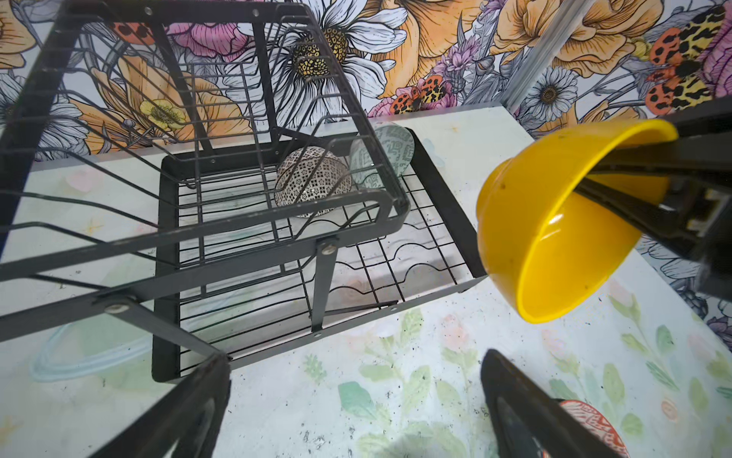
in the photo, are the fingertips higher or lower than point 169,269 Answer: lower
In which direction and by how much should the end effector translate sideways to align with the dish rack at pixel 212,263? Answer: 6.9 cm left
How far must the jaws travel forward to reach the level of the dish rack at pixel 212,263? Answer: 4.3 cm
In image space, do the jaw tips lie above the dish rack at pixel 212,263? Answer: no
